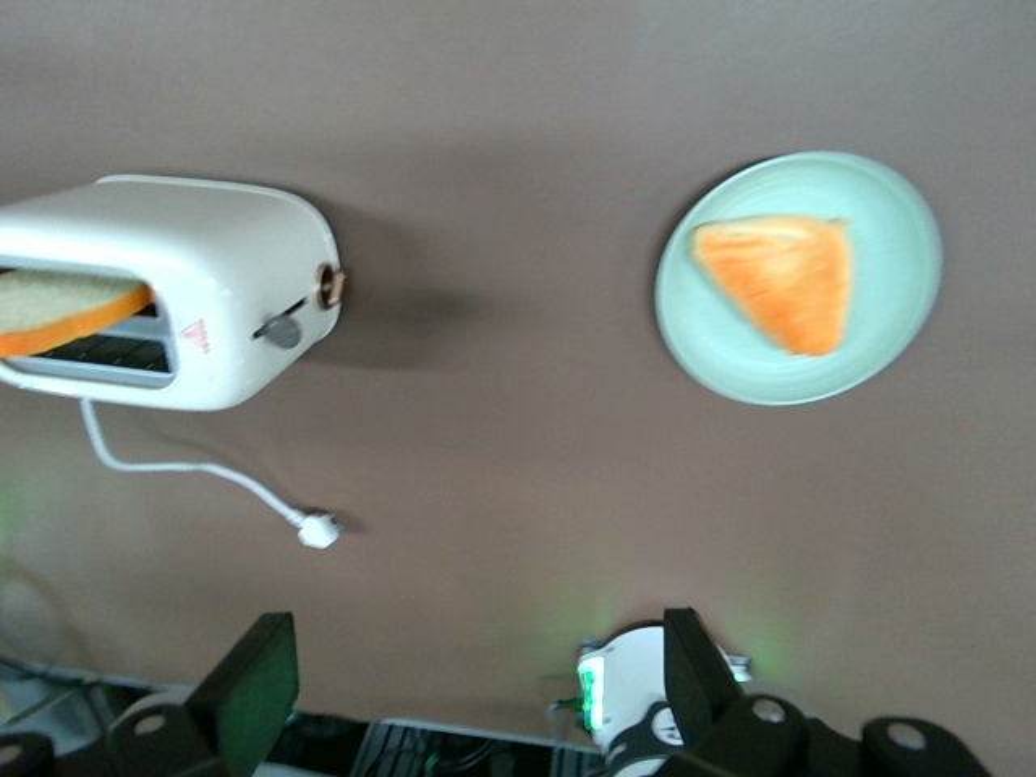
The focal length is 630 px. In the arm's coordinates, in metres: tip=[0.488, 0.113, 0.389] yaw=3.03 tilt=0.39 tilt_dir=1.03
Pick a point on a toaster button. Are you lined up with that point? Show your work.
Toaster button: at (285, 329)
Going straight down, the gripper lands at: (595, 232)
Error right in the picture ≈ -0.195 m
Error up in the picture ≈ -0.035 m
Picture right, in the arm's axes = (cos(yaw), sin(yaw)) = (cos(3.03), sin(3.03)) = (-0.994, 0.111)
Picture up, in the arm's axes = (-sin(yaw), cos(yaw)) = (-0.111, -0.994)
Move = error right * picture right + error up * picture up = -0.195 * (-0.994, 0.111) + (-0.035) * (-0.111, -0.994) = (0.198, 0.013) m
Target = tip + move = (0.488, 0.113) + (0.198, 0.013) = (0.686, 0.126) m
Length of the move = sqrt(0.198^2 + 0.013^2) = 0.198 m
Lined up (within 0.02 m)? 0.198 >= 0.02, so no
